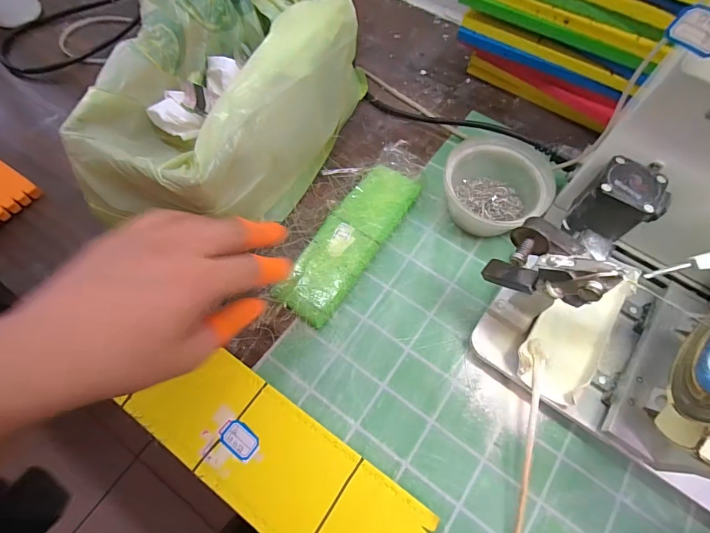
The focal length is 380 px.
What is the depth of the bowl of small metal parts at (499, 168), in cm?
37.5
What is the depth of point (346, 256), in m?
0.364
